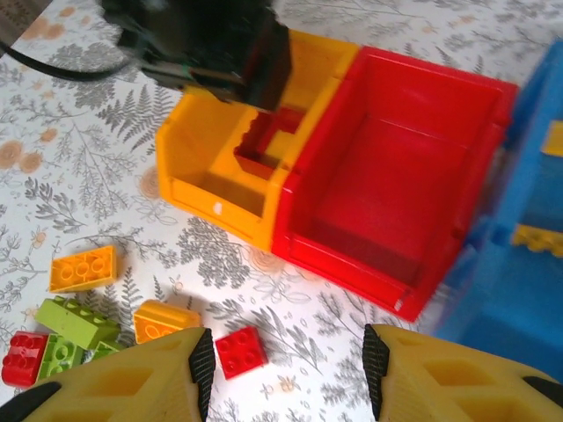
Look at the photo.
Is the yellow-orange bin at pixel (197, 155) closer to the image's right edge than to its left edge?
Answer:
no
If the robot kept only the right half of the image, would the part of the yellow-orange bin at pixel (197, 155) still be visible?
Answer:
no
